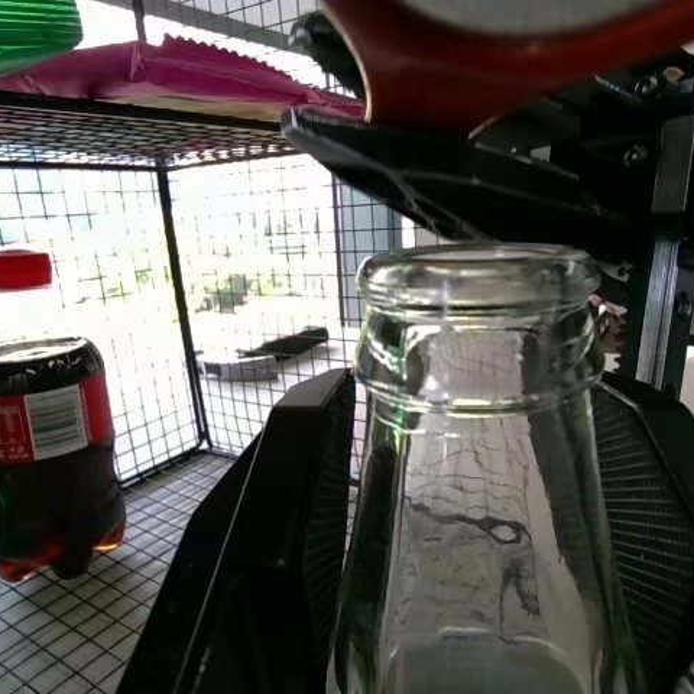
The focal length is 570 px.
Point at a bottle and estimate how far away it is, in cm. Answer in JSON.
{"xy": [31, 391], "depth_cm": 24.7}
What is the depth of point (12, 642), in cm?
24.2
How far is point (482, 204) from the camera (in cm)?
10.0
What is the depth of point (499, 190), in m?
0.099
